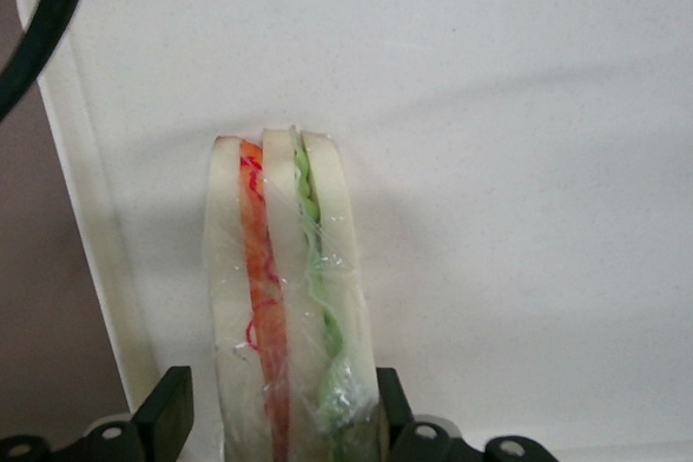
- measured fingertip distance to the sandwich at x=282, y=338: 39 mm
